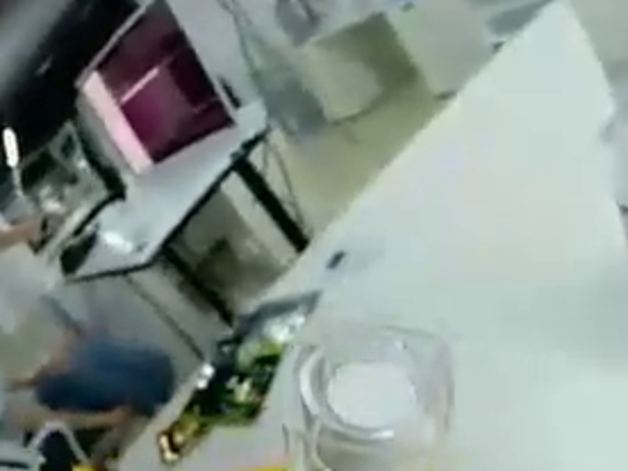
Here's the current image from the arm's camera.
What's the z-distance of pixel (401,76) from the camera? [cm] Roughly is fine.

362 cm

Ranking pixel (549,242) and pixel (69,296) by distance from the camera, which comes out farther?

pixel (69,296)

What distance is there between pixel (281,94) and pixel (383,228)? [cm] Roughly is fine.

361 cm

